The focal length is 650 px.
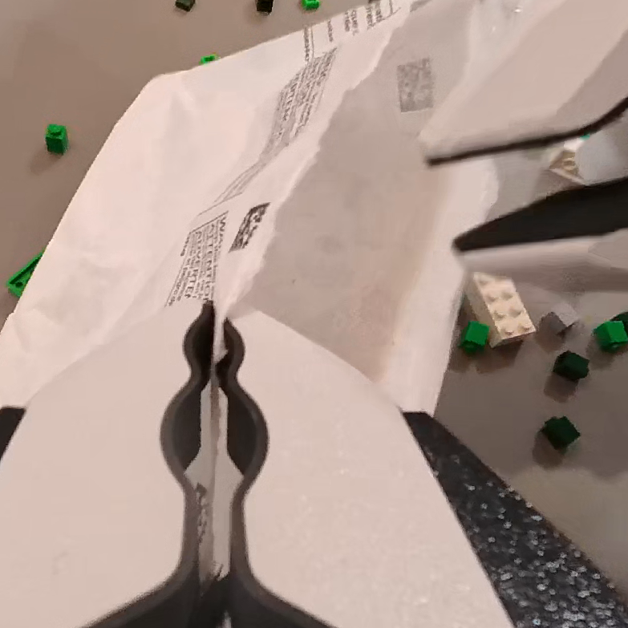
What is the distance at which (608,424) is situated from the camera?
0.953 ft

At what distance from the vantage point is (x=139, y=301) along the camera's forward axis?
176mm

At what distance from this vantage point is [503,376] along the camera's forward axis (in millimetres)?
289

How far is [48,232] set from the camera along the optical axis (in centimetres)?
26.5

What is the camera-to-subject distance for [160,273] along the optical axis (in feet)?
0.574

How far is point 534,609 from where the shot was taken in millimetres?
71

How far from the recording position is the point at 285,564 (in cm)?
7.2
